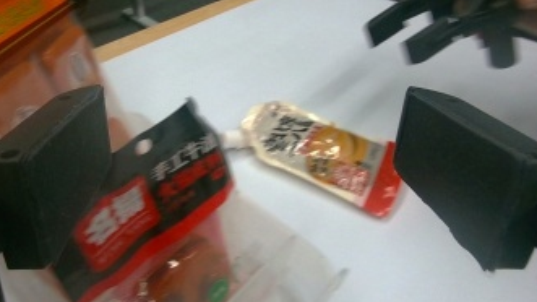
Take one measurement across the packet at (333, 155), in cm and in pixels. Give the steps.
Physical size ≈ 15.8 cm
Endpoints: (247, 115), (397, 186)
Size in pixels = √((397 − 247)² + (186 − 115)²) = 166 px
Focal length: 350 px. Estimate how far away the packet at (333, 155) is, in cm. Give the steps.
Depth = focal length × physical size / size in pixels = 350 × 15.8 / 166 = 33.3 cm
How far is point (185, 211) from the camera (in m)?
0.201
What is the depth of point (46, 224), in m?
0.068
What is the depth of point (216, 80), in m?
0.450
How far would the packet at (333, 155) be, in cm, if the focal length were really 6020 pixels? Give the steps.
Depth = focal length × physical size / size in pixels = 6020 × 15.8 / 166 = 573.0 cm
